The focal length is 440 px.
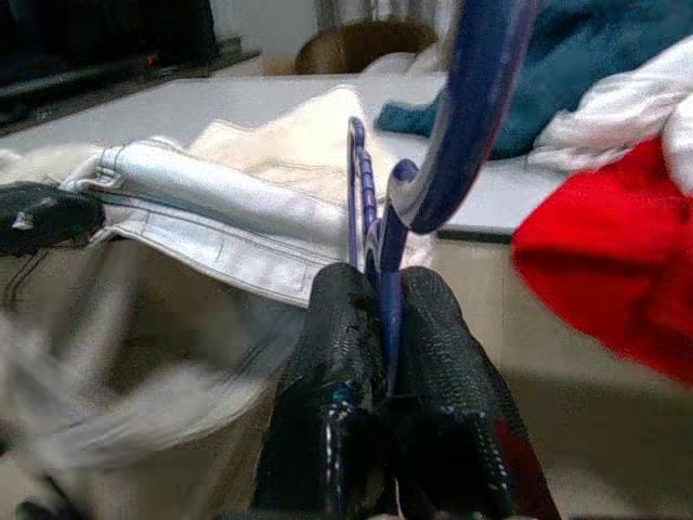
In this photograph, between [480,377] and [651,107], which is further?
[651,107]

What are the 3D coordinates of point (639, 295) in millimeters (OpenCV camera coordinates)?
(203, 31, 302)

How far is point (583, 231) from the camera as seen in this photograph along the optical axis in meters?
0.310

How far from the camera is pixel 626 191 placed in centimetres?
35.9

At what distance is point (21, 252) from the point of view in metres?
0.224

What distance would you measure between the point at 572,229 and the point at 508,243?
0.047 meters

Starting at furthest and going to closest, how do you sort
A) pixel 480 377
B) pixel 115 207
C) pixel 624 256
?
pixel 624 256 > pixel 115 207 > pixel 480 377

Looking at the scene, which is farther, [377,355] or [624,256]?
[624,256]

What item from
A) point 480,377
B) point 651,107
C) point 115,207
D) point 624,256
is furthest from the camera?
point 651,107

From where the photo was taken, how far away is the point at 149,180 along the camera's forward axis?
216 millimetres

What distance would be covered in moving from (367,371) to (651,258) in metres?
0.299

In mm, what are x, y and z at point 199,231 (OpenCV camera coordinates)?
(-72, -9, 212)

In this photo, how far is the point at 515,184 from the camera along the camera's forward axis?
0.410m

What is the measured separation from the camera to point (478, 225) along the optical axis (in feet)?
1.143

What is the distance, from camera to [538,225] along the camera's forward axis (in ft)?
1.057

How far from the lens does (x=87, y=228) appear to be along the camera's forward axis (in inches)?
9.01

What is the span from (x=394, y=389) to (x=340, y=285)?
0.020 m

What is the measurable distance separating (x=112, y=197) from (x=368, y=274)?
0.646ft

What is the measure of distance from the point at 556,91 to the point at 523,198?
0.133 m

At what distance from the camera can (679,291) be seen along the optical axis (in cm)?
29.4

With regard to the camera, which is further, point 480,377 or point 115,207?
point 115,207

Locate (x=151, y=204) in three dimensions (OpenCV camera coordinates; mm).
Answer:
(-101, -24, 223)

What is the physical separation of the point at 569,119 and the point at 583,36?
0.382 feet
